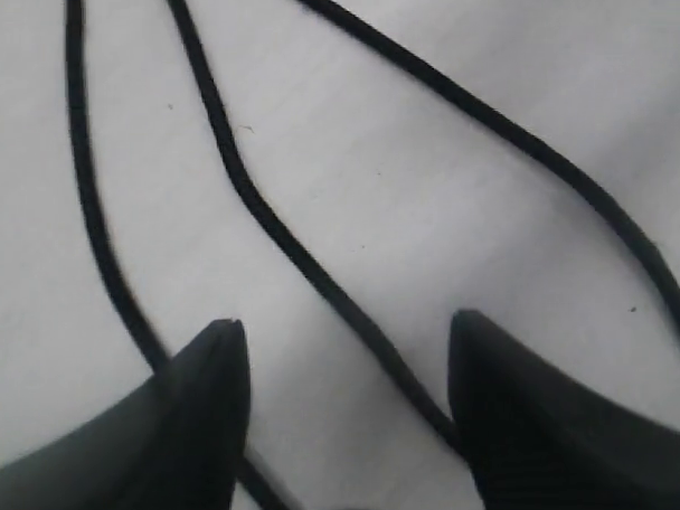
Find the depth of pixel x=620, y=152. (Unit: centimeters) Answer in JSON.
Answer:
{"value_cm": 19.9}
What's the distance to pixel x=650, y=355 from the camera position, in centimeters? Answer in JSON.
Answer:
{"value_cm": 18.8}
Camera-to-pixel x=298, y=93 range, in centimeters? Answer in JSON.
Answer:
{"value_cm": 20.9}
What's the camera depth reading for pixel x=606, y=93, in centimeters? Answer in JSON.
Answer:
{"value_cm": 20.3}
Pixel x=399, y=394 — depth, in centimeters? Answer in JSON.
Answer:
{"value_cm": 19.0}
